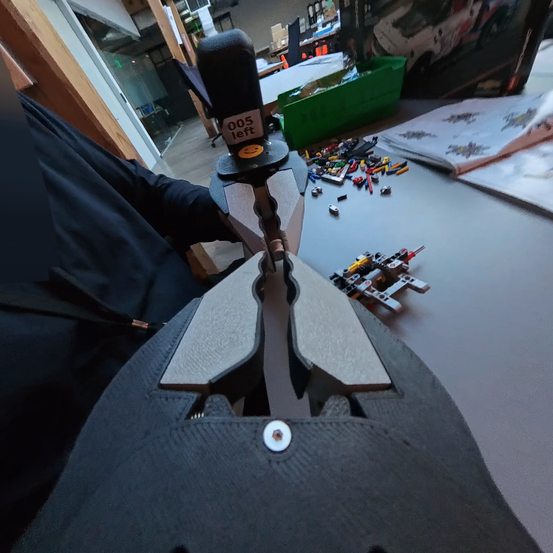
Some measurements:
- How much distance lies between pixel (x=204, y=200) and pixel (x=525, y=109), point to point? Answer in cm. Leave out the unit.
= 50.9
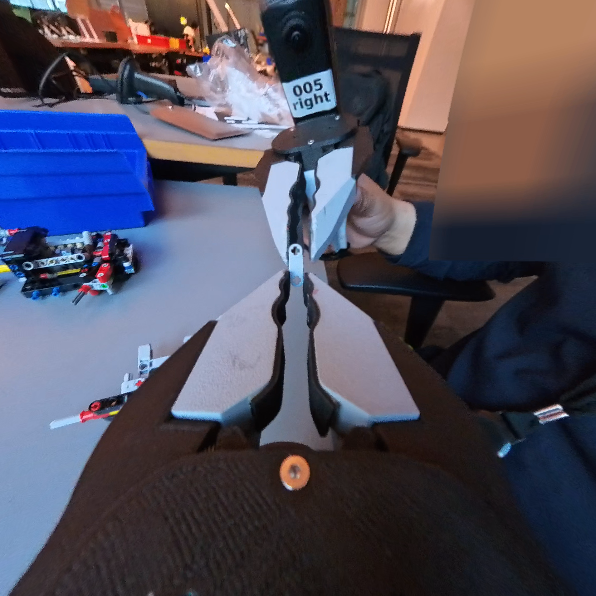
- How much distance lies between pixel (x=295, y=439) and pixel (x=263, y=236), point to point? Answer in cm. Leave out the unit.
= 28.3
